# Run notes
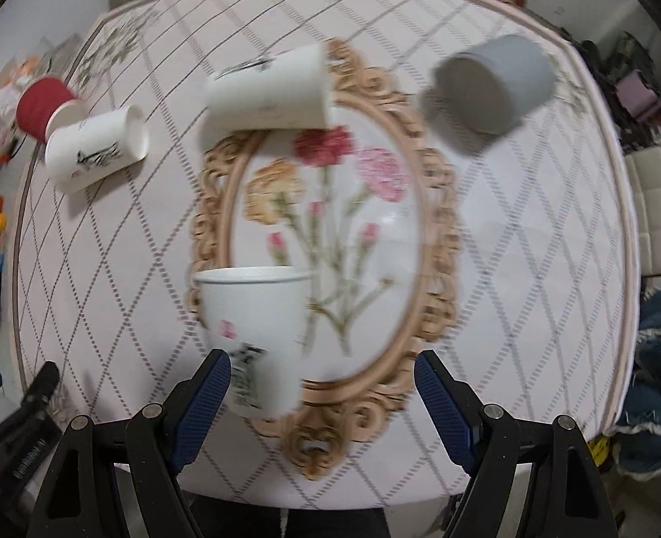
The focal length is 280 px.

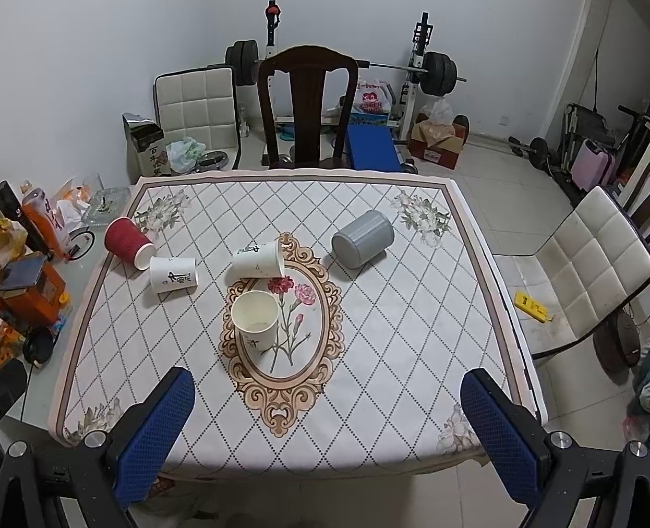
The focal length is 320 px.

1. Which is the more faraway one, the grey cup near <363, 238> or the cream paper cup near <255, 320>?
the grey cup
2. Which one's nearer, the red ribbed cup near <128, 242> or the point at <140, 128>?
the red ribbed cup near <128, 242>
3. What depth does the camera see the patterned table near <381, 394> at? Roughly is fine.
approx. 0.48 m
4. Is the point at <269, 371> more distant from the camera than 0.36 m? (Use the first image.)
no
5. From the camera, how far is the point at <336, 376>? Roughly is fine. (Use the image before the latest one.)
approx. 0.20 m
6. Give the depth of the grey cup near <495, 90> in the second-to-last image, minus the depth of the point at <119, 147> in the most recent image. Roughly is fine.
-0.88 m
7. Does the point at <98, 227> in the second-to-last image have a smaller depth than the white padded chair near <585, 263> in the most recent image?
yes
